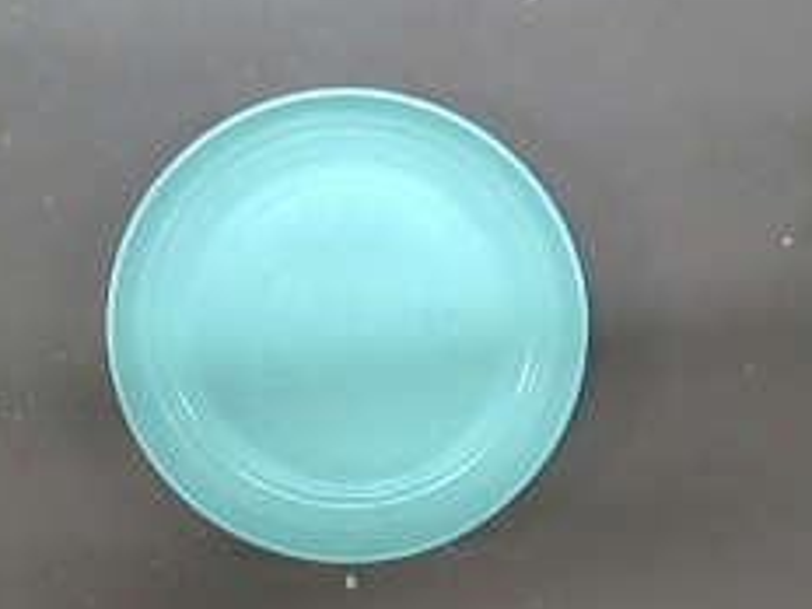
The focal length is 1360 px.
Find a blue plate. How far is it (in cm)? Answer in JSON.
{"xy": [351, 295], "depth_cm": 57.8}
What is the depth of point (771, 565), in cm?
60.9
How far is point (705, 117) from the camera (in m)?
0.568
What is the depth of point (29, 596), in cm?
61.4
